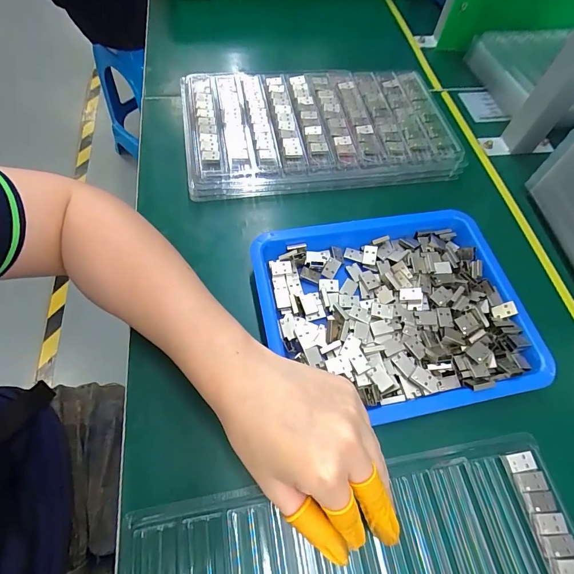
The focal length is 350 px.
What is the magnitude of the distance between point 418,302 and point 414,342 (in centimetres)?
3.7

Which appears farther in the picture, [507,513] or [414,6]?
[414,6]

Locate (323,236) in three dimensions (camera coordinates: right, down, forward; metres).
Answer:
(0.033, -0.046, 0.318)

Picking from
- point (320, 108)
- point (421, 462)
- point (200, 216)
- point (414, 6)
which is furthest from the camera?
point (414, 6)

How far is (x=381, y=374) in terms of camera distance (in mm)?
259

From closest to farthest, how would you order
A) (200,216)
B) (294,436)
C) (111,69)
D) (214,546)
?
(294,436) < (214,546) < (200,216) < (111,69)

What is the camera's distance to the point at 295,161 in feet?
1.184

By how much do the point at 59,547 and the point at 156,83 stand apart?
544 millimetres

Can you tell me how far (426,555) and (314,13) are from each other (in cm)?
75.0

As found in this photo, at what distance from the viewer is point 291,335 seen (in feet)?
0.942

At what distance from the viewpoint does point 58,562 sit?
325 millimetres

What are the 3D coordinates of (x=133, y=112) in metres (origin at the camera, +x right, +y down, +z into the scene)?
(-0.594, -0.673, 1.356)

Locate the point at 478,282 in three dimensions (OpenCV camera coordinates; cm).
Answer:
(16.5, -0.4, 30.2)

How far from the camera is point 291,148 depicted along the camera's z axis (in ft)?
1.194

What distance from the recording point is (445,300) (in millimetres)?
297

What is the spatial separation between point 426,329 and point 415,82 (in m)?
0.318

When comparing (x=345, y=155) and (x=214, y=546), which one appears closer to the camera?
(x=214, y=546)

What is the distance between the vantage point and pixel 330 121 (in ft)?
1.273

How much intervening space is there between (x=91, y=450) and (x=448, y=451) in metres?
0.361

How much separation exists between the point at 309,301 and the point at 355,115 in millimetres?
231

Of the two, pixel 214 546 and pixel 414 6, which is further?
pixel 414 6

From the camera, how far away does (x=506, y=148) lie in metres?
0.418

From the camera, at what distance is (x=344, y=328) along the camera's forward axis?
281mm
